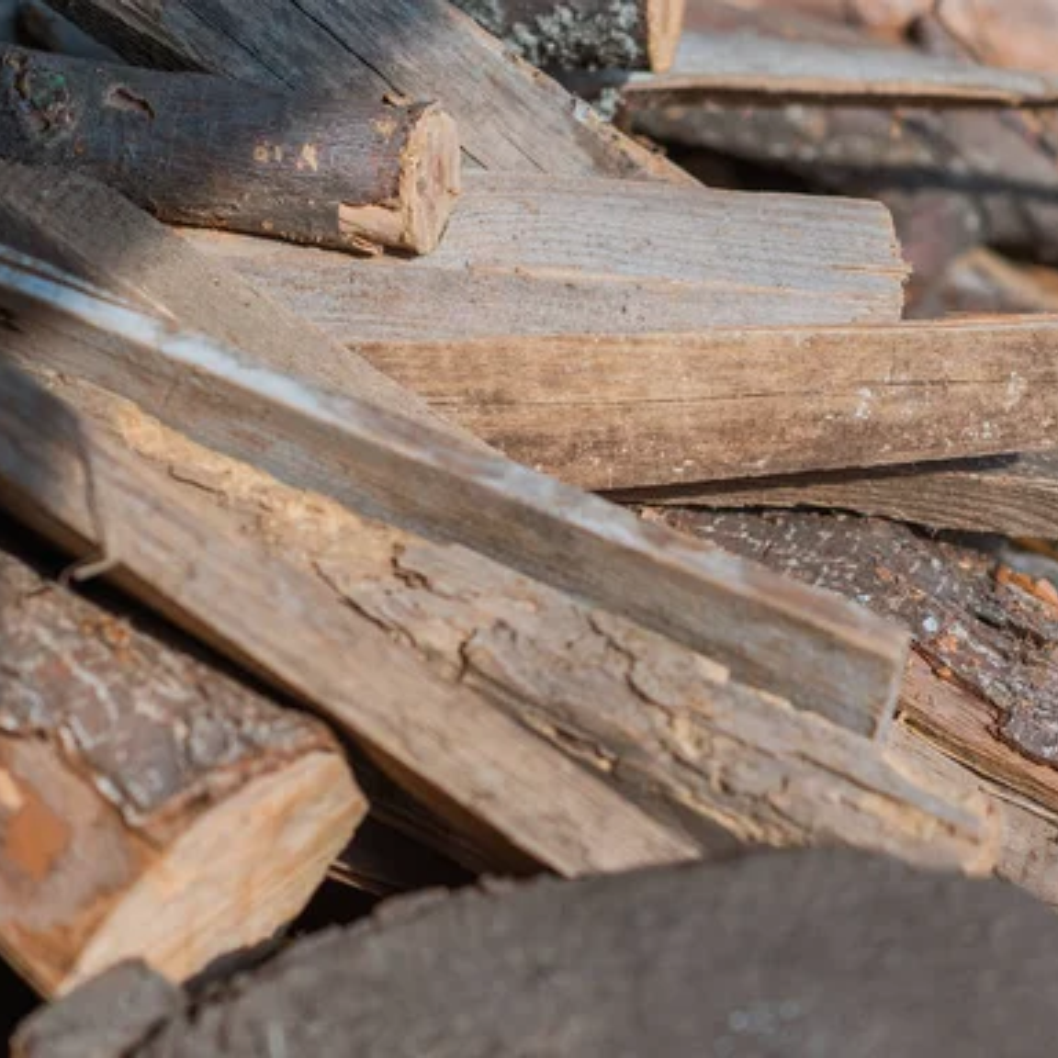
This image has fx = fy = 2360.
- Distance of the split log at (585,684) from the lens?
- ~28.1 inches
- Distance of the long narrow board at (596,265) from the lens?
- ~33.0 inches
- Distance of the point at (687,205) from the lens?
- ~34.0 inches
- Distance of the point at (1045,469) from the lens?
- ~34.0 inches
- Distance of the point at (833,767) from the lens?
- ~27.8 inches
